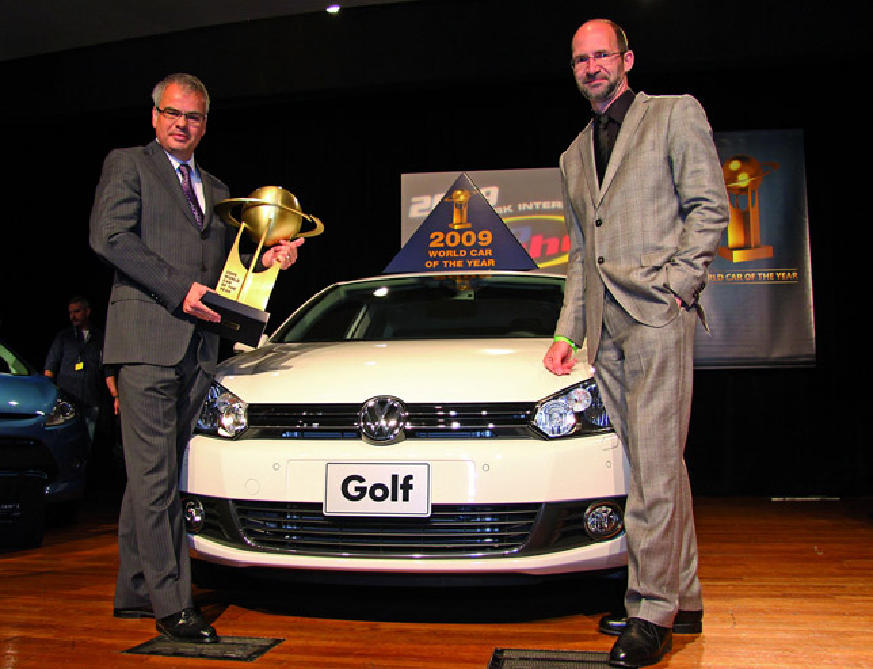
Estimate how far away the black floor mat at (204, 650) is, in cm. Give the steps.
Opposite edges: (124, 651), (282, 640)
True size: about 36.7 cm
Apparent size = sqrt((282 - 124)^2 + (651 - 640)^2) = 158 px
Focal length: about 760 px
Distance from the camera = focal length * true size / apparent size = 760 * 36.7 / 158 = 176.5 cm
